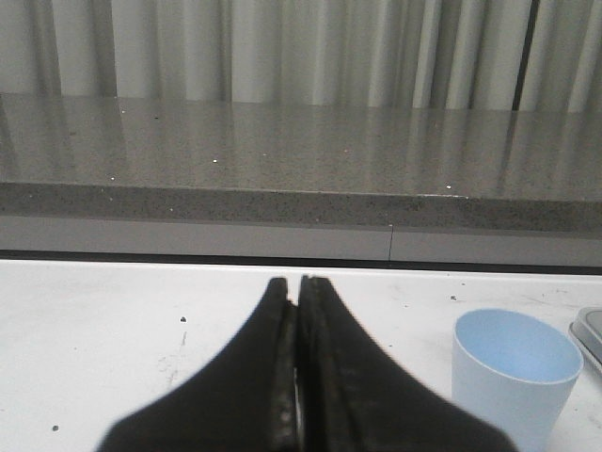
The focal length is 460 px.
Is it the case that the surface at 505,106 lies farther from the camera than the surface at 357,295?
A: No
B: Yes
B
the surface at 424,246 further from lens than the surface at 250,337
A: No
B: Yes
B
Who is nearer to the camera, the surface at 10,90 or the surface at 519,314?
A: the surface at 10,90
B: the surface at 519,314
B
